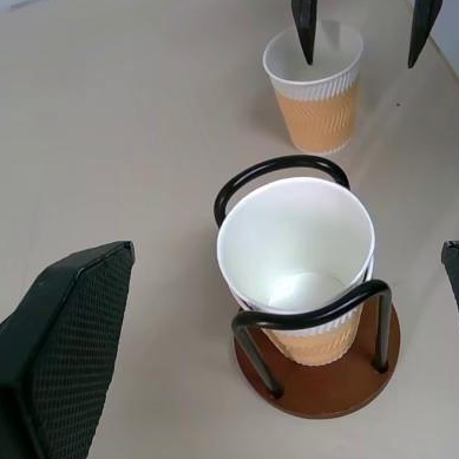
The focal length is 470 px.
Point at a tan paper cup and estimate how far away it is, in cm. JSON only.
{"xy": [316, 96], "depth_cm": 32.5}
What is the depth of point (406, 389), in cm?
27.2
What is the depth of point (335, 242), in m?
0.261
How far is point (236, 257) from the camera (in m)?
0.238
